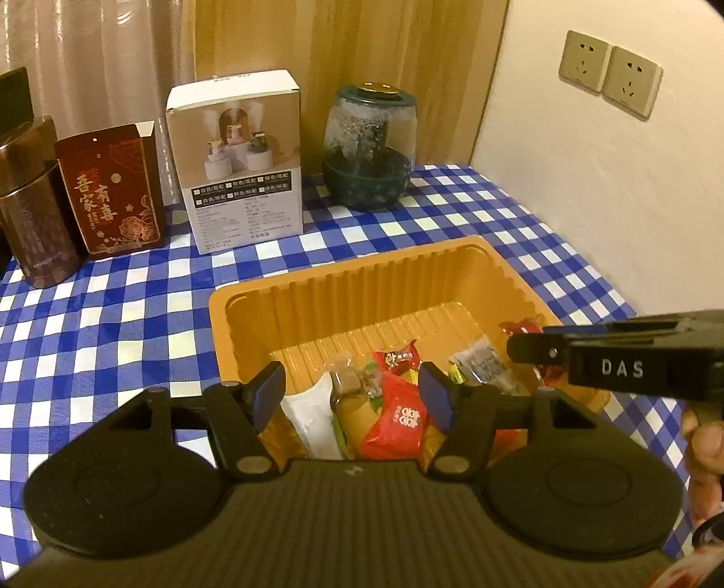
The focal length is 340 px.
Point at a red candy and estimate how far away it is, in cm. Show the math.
Location: (403, 360)
Opposite edges: (379, 365), (417, 353)
Size in pixels = √((417 − 379)² + (365 − 353)²) = 40 px
True size ≈ 3.4 cm
Distance = focal length × true size ÷ size in pixels = 340 × 3.4 ÷ 40 = 28.9 cm
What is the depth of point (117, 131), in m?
0.255
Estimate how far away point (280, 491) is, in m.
0.052
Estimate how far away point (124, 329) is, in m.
0.281
